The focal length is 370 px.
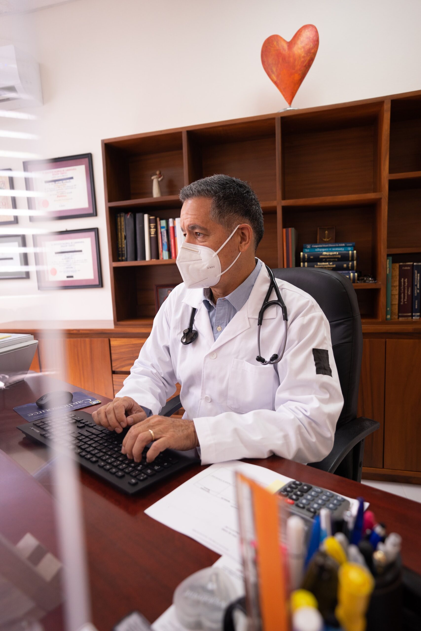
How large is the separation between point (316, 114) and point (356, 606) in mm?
2115

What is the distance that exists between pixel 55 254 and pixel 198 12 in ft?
6.20

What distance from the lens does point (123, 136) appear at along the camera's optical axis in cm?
224

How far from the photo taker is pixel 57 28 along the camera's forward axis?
8.76 ft

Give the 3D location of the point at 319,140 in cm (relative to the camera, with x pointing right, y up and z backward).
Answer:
(64, 103, -220)

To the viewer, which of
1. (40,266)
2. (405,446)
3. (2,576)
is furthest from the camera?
(40,266)

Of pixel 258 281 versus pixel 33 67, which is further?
pixel 33 67

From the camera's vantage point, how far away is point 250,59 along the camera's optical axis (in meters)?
2.31

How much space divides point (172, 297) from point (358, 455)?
0.86 meters

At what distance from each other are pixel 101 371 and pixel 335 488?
1.84 meters

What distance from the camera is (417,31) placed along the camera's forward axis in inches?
80.1

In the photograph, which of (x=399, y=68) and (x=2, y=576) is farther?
(x=399, y=68)

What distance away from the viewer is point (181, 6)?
239 cm

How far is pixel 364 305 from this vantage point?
223 cm

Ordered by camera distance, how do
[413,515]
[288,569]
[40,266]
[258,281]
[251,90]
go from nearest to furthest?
[288,569] → [413,515] → [258,281] → [251,90] → [40,266]

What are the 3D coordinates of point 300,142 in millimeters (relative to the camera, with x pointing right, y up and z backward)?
(537, 1032, -2227)

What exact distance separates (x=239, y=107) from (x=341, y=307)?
176cm

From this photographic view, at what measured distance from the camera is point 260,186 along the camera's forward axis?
92.1 inches

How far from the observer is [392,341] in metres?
1.85

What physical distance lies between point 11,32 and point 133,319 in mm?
2282

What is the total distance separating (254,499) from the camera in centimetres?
29

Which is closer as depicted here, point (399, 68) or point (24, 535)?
point (24, 535)

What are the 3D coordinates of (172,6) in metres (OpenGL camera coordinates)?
(-0.25, 1.99, -2.41)
